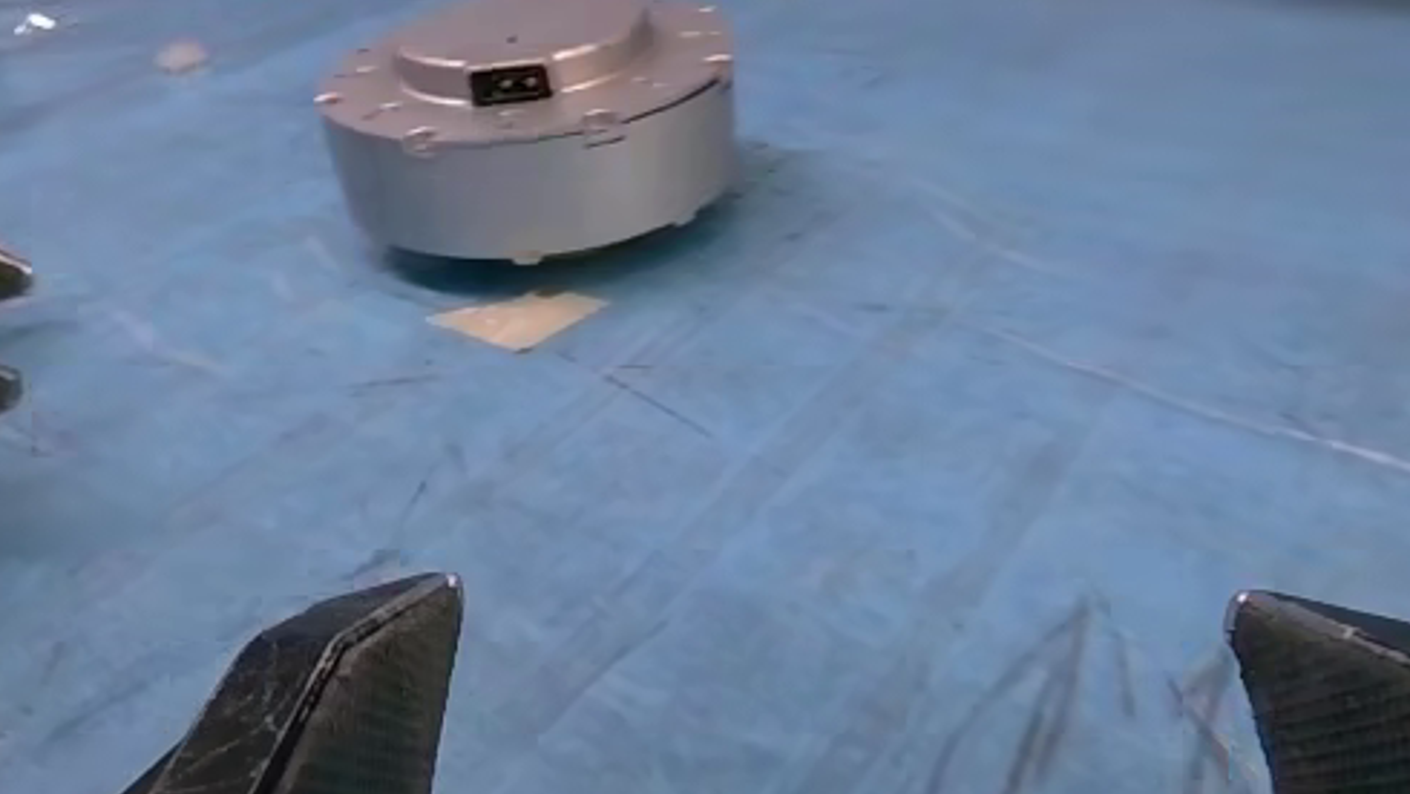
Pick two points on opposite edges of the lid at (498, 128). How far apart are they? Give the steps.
True size: about 8.5 cm
Endpoints: (334, 165), (731, 78)
Apparent size = sqrt((731 - 334)^2 + (165 - 78)^2) = 406 px
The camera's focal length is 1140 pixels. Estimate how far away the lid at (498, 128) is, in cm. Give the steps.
Distance = focal length * true size / apparent size = 1140 * 8.5 / 406 = 23.9 cm
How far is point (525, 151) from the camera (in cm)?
22.0
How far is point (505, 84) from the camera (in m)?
0.227
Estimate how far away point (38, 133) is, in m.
0.356
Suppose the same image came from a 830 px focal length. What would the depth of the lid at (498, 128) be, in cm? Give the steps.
Distance = focal length * true size / apparent size = 830 * 8.5 / 406 = 17.4 cm
